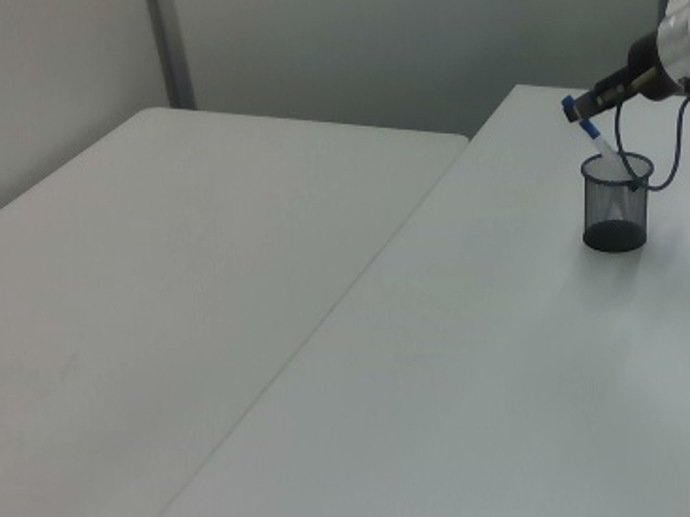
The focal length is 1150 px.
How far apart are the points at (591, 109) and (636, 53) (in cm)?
8.3
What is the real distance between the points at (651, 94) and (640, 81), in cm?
2.1
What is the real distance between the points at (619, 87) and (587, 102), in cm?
4.0
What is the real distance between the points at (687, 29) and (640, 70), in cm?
8.5
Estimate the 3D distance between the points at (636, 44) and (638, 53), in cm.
1.7
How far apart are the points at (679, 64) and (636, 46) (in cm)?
7.6
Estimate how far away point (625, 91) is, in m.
1.309
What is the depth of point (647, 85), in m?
1.287
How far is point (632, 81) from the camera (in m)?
1.296
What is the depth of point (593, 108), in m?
1.324
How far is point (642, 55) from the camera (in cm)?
127.6
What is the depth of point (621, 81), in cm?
130.7
